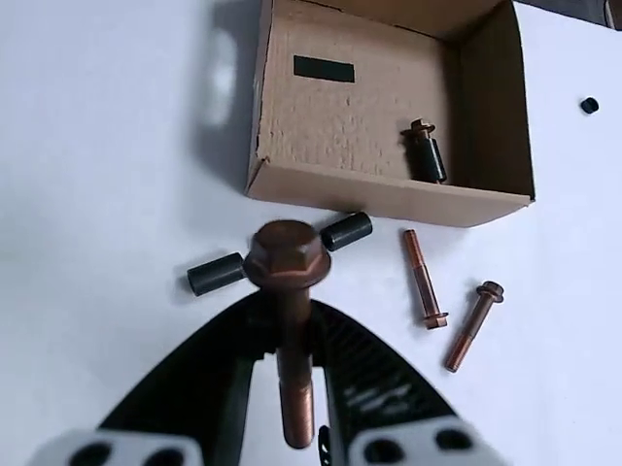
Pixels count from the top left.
(1) Could you estimate how far the bolt at x=292, y=359 is from the camera?
(A) 45.8 centimetres
(B) 19.2 centimetres
(C) 29.6 centimetres
(D) 12.4 centimetres
Solution: D
(2) In this picture, how far from the camera is the spot at pixel x=394, y=142?
(A) 21.9 centimetres
(B) 34.9 centimetres
Solution: B
(3) What's the distance from my viewpoint to the cardboard box at x=389, y=189?
(A) 27.3 centimetres
(B) 17.0 centimetres
(C) 70.0 centimetres
(D) 43.7 centimetres
Solution: A
(4) Give the depth of the spot at pixel x=425, y=225 relative to the camera.
(A) 33.9 centimetres
(B) 20.6 centimetres
Solution: A
(5) Of the spot at pixel x=268, y=305 and the spot at pixel x=372, y=145, which lies nearer to the camera?
(A) the spot at pixel x=268, y=305
(B) the spot at pixel x=372, y=145
Solution: A
(6) The spot at pixel x=588, y=32 further away than the spot at pixel x=466, y=295?
(A) Yes
(B) No
Solution: A
(7) dist the cardboard box at x=389, y=189 to the bolt at x=292, y=359?
(A) 17.0 centimetres
(B) 43.5 centimetres
(C) 27.2 centimetres
(D) 69.6 centimetres
Solution: A
(8) Please tell me the depth of the spot at pixel x=23, y=418 as seen from the camera.
(A) 12.6 centimetres
(B) 3.7 centimetres
(C) 6.8 centimetres
(D) 23.3 centimetres
Solution: D
